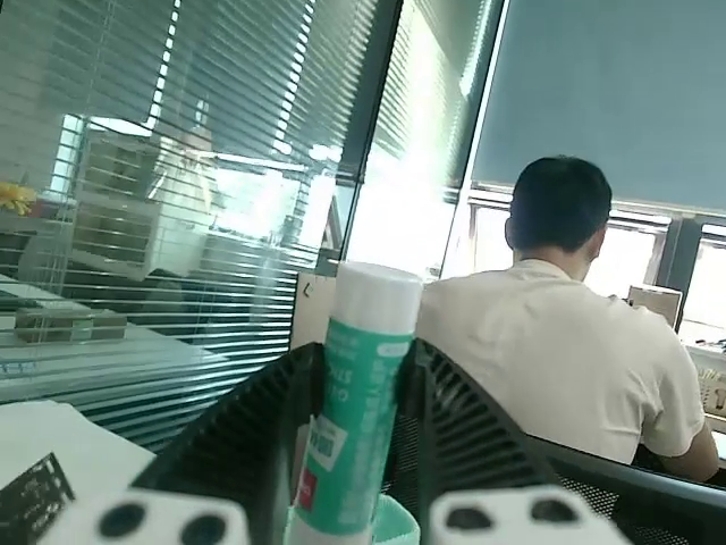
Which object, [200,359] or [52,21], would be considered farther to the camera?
[200,359]

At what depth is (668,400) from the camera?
2.445ft

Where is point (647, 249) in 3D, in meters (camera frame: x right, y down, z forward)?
(0.954, -0.083, 1.802)

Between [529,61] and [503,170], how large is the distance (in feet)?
1.374

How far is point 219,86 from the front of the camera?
3.346 ft

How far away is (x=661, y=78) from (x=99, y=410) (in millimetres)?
1898

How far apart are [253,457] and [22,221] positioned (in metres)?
0.851

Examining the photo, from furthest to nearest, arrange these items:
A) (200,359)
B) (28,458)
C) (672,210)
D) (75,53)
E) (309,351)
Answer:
(672,210) → (200,359) → (75,53) → (28,458) → (309,351)

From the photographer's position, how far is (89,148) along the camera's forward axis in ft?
2.734

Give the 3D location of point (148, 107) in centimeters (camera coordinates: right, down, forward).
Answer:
(-39.9, -29.1, 90.3)

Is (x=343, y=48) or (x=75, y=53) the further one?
(x=343, y=48)

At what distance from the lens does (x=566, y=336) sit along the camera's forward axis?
2.484 feet

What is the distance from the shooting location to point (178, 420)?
1.039 m

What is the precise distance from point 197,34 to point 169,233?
0.376 meters

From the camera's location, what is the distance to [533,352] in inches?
30.03

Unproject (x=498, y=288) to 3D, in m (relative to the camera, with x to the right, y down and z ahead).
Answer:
(0.197, 0.026, 0.817)

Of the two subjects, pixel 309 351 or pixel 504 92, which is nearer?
pixel 309 351

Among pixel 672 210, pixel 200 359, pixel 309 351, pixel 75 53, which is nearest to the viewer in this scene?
pixel 309 351

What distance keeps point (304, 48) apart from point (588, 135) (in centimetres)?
112.7

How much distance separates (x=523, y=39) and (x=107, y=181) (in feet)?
5.484

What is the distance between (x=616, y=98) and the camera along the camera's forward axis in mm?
1796

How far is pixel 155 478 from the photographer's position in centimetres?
8.4

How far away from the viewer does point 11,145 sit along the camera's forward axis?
734 mm
